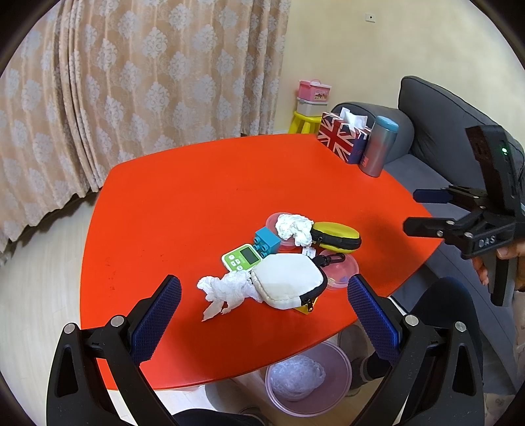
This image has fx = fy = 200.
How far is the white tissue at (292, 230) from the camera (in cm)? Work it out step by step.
Actual size ≈ 4.6 cm
Edge pixels: (275, 229), (310, 231)
Size in the image = sqrt((310 - 275)^2 + (231 - 229)^2) = 35 px
Depth = focal length * actual size / size in the image = 200 * 4.6 / 35 = 26.3 cm
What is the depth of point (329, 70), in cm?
122.8
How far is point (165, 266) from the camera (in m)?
0.250
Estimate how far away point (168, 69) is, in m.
0.740
